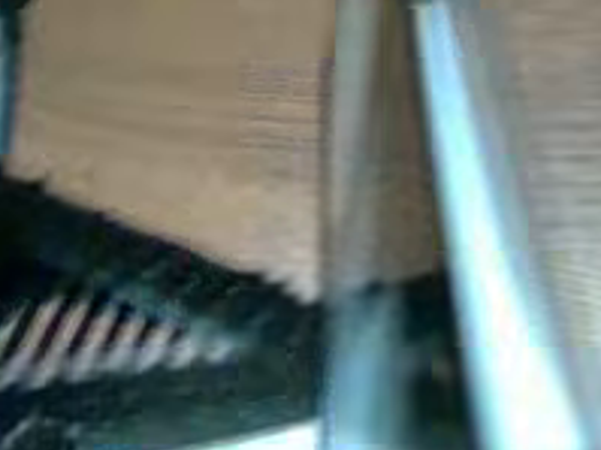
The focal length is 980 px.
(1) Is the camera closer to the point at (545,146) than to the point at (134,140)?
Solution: yep
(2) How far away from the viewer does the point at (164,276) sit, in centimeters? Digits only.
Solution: 16.2
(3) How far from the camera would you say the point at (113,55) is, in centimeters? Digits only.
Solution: 46.9
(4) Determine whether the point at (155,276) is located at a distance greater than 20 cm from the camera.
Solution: nope
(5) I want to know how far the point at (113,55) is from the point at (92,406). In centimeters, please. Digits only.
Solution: 34.9
